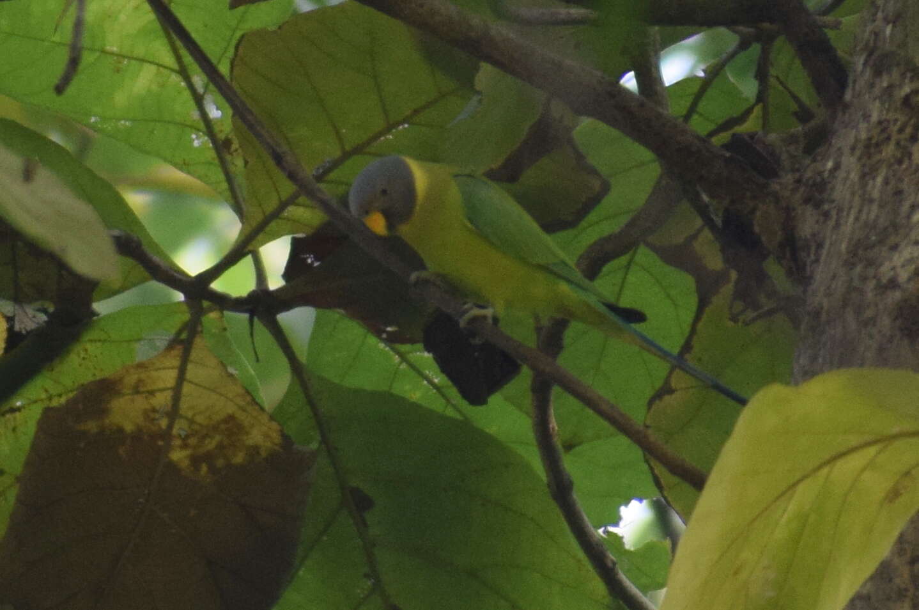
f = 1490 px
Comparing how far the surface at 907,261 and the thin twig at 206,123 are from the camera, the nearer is the surface at 907,261.
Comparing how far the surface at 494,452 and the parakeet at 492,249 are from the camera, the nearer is the surface at 494,452.
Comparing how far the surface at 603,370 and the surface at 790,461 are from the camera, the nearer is the surface at 790,461.
